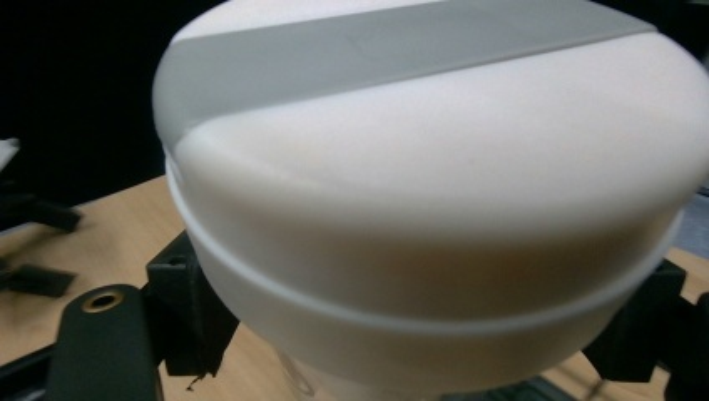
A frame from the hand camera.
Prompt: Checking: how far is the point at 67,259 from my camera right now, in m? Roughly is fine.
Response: Estimated at 0.37 m.

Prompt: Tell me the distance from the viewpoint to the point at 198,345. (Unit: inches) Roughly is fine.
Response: Roughly 3 in from the viewpoint.

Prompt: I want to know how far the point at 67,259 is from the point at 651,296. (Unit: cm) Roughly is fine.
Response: Approximately 47 cm.

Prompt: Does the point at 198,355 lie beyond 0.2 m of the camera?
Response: no

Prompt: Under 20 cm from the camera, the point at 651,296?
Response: yes

